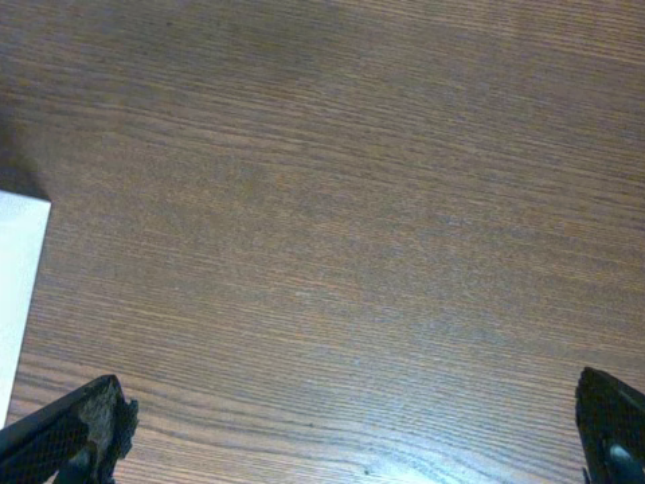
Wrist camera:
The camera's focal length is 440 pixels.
| farther target (point (585, 433), point (121, 110)) | Point (121, 110). |
| point (312, 50) z-depth | 0.270 metres. |
| point (169, 46) observed depth | 0.269 metres. |
| point (251, 401) distance from viewpoint | 0.257 metres. |
